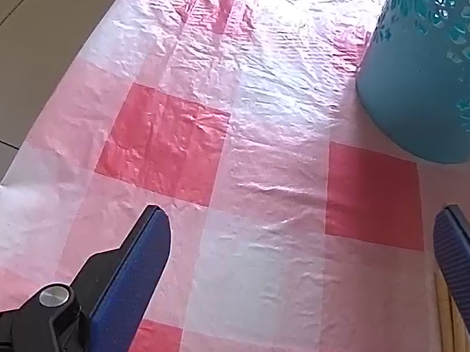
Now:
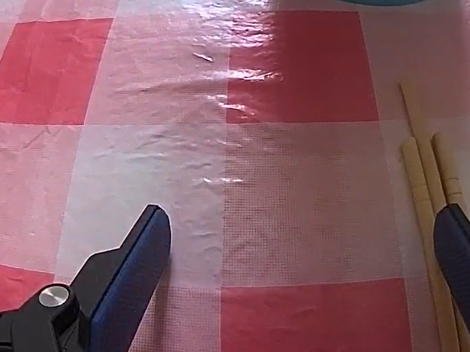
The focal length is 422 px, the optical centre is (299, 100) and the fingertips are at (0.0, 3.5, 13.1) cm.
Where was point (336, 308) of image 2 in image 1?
out of view
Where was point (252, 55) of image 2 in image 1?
[342, 182]
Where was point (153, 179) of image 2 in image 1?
[269, 266]
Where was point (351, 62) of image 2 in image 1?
[410, 204]
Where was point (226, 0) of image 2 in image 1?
[323, 127]
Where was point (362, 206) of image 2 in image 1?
[409, 308]
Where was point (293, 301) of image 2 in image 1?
out of view
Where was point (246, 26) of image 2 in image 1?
[338, 156]
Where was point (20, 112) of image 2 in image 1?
[143, 177]
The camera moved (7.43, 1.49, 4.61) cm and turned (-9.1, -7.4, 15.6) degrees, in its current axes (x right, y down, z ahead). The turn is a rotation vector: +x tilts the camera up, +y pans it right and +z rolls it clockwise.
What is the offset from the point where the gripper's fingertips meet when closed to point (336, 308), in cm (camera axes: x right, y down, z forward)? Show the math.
Match in image 1: out of view, so can't triangulate
Depth ≈ 11.1 cm
Right of the camera ≈ 1.1 cm
Down from the camera ≈ 6.0 cm
Offset = (right, down, depth) − fingertips = (1.1, 6.0, 11.1) − (0.0, 3.5, 13.1) = (1.1, 2.5, -2.0) cm
Between the fingers? no
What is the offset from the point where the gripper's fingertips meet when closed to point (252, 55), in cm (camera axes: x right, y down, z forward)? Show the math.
Match in image 1: (342, 182)
Lens distortion: small
Corrected for the turn = (342, 182) rotated by (9.1, 7.4, -15.6) degrees = (408, 94)
Disparity in x = 408 − 252 = 156 px
Pixels from centre = 408 − 299 = 109 px
Depth = (focal length × move right − pixels from centre × move ahead) ÷ disparity = (422 × 7.43 − 109 × 4.61) ÷ 156 = (3135.46 − 502.49) ÷ 156 = 2632.97 ÷ 156 = 16.9 cm
Right of the camera = (x − centre x) × depth ÷ focal length = (252 − 299) × 16.9 ÷ 422 = -1.9 cm
Down from the camera = (y − centre y) × depth ÷ focal length = (55 − 100) × 16.9 ÷ 422 = -1.8 cm
Offset = (right, down, depth) − fingertips = (-1.9, -1.8, 16.9) − (0.0, 3.5, 13.1) = (-1.9, -5.3, 3.8) cm
Between the fingers? no
